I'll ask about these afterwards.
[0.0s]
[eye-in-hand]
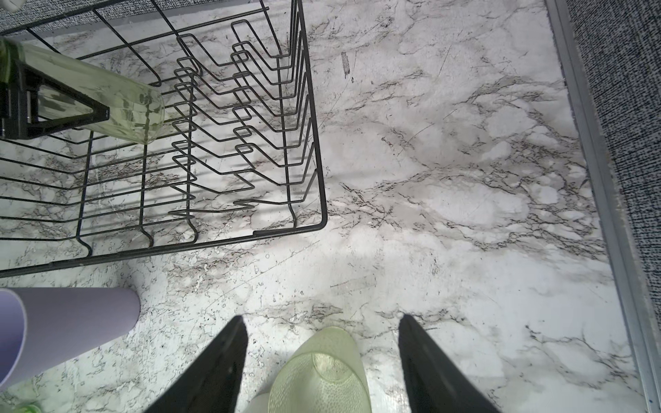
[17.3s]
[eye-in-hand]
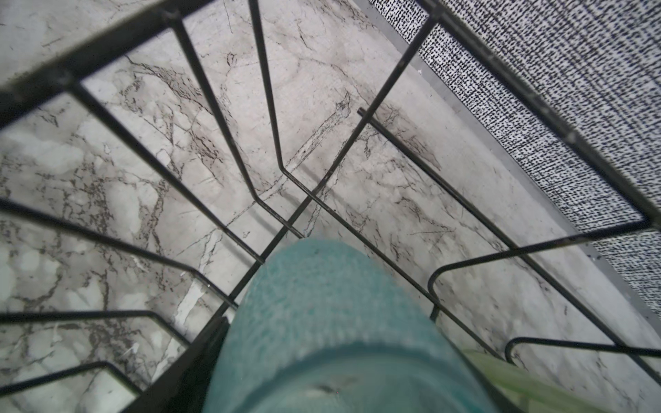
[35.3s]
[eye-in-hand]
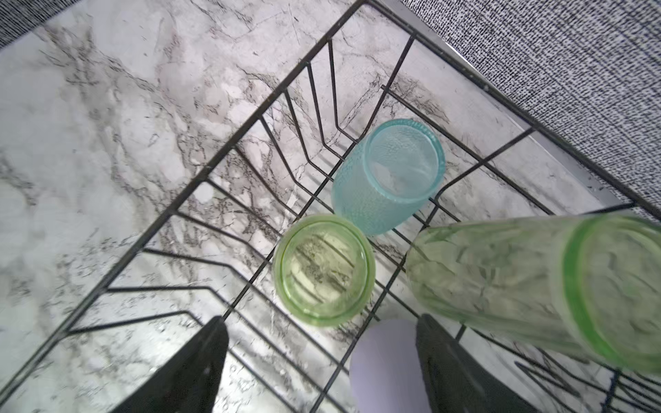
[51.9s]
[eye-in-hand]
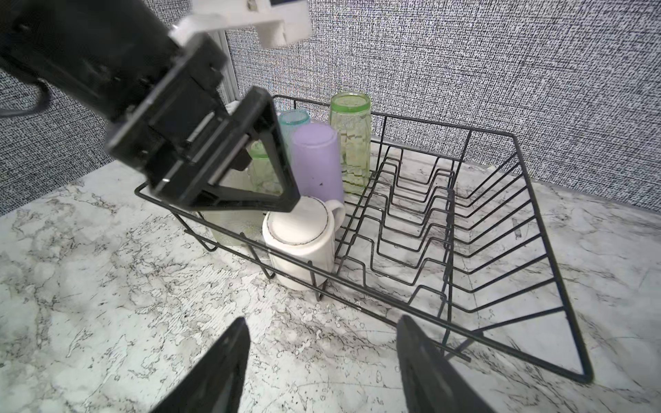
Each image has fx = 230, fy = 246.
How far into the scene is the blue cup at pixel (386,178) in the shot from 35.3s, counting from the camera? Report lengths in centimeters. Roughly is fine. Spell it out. fourteen centimetres
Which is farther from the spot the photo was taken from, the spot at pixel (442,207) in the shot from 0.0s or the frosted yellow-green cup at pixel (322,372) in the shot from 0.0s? the spot at pixel (442,207) in the shot from 0.0s
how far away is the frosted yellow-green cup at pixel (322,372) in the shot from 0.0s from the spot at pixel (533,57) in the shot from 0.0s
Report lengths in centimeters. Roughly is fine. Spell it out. forty-five centimetres
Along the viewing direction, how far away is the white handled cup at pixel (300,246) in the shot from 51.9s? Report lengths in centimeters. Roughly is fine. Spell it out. twenty-four centimetres
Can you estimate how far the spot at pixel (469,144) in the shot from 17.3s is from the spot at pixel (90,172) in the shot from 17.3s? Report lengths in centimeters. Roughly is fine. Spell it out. thirty-one centimetres
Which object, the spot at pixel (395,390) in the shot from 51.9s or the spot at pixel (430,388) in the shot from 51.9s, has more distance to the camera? the spot at pixel (395,390) in the shot from 51.9s
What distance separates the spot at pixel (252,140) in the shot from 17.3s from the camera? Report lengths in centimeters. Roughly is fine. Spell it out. eighteen centimetres
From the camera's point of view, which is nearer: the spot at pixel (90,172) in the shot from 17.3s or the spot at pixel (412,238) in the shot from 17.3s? the spot at pixel (90,172) in the shot from 17.3s
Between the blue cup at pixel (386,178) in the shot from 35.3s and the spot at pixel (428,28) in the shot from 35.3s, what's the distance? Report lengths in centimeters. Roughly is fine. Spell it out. thirty-three centimetres
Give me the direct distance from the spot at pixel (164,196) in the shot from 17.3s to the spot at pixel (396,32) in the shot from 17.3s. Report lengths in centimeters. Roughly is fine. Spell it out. twenty-nine centimetres
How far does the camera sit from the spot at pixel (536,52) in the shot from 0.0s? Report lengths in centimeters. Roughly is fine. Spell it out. thirty-two centimetres
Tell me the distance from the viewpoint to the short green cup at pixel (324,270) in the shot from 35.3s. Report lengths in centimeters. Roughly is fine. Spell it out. fourteen centimetres
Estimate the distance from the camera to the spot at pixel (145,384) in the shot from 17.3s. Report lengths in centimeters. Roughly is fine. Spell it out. thirteen centimetres
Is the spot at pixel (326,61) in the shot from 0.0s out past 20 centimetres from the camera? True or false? true
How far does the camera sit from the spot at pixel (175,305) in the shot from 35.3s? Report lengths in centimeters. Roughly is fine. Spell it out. twenty-three centimetres
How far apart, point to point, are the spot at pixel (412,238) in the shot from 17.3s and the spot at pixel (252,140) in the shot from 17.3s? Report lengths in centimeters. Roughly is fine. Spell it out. fifteen centimetres
